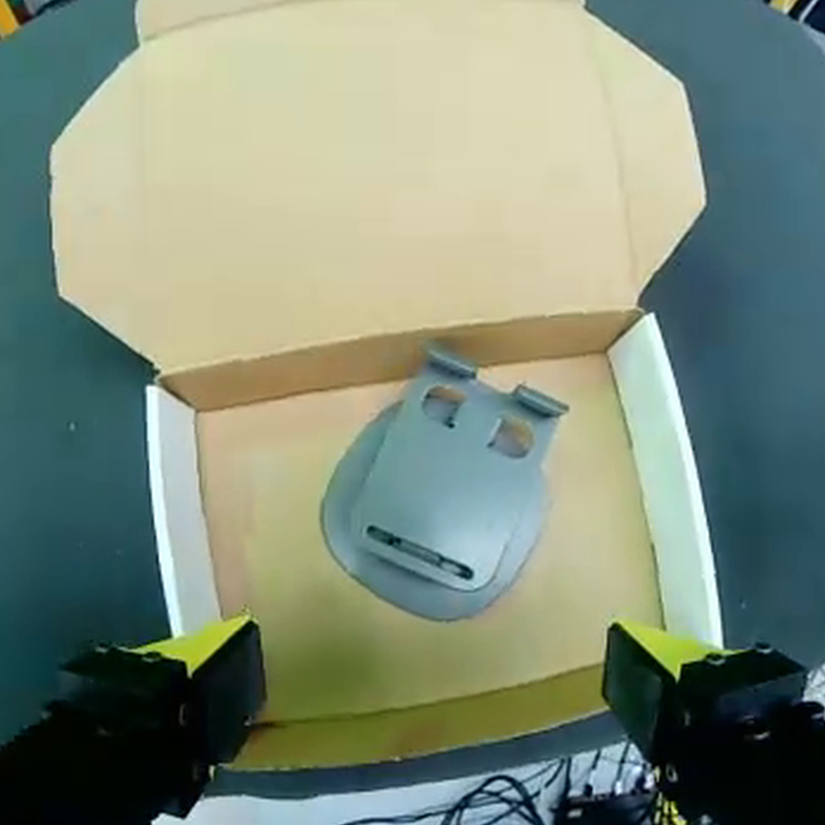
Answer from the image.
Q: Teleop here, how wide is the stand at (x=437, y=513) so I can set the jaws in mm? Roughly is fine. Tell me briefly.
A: Something like 81 mm.
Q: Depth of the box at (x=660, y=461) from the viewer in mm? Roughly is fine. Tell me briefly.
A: Roughly 185 mm from the viewpoint.
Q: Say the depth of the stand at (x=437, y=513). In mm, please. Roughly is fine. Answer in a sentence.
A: It's 177 mm away.
